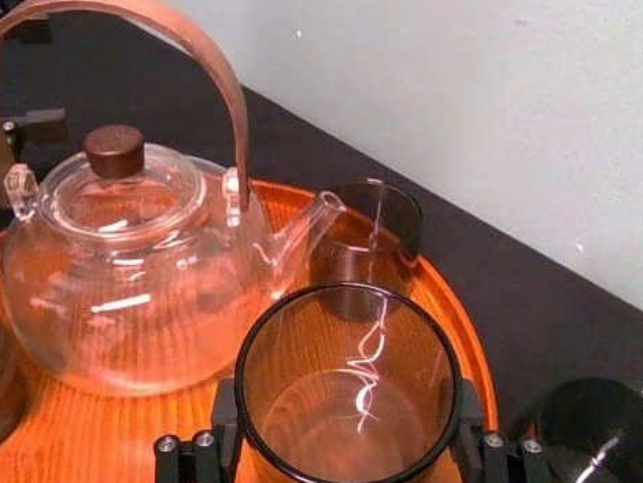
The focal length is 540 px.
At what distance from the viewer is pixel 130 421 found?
0.895 feet

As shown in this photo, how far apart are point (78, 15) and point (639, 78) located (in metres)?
0.73

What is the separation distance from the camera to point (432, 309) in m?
0.34

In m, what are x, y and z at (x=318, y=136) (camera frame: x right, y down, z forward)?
(-0.003, -0.100, 0.512)

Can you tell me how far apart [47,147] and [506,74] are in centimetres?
39.0

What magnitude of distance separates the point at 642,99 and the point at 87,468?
1.152ft

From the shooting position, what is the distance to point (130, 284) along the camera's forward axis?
246 mm

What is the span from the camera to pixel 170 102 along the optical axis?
55.9 centimetres

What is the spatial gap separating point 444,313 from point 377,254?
67 millimetres

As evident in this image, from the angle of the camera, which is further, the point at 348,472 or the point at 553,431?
the point at 553,431

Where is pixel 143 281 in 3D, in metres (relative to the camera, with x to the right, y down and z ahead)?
(-0.081, 0.018, 0.247)

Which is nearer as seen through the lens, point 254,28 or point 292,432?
point 292,432

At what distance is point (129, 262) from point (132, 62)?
0.47 meters

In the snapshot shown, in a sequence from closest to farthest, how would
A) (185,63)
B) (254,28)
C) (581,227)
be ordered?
(581,227) < (254,28) < (185,63)

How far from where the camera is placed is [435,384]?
18.1 centimetres

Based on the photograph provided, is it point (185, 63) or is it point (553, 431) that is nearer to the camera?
point (553, 431)

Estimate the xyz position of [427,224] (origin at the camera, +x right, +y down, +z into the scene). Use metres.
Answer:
(0.081, -0.013, 0.414)

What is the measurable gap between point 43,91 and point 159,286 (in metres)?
0.43

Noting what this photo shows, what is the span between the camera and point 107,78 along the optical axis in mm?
599

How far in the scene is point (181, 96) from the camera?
56.9cm

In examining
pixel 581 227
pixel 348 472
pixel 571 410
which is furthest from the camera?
pixel 581 227

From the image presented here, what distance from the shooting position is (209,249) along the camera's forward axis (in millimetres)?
262

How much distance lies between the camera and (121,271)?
0.24 metres
